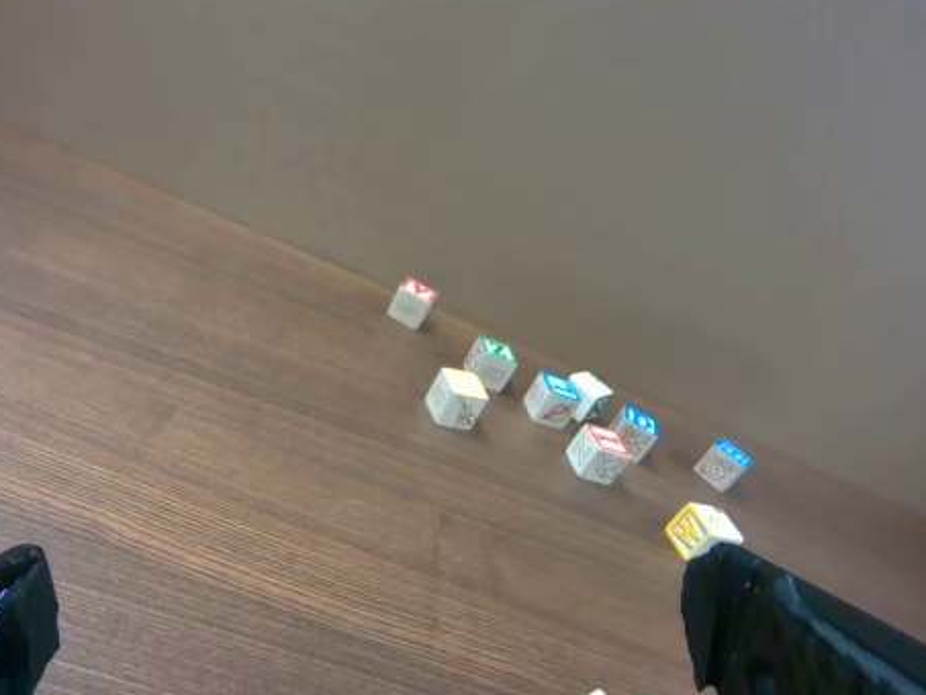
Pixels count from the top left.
**Is the pale cube at (454,397)'s width under 9 cm? Answer yes or no.**
yes

**From the pale cube at (454,397), how far is the yellow-faced cube at (700,526) (centimetres)?**
Best guess: 19 cm.

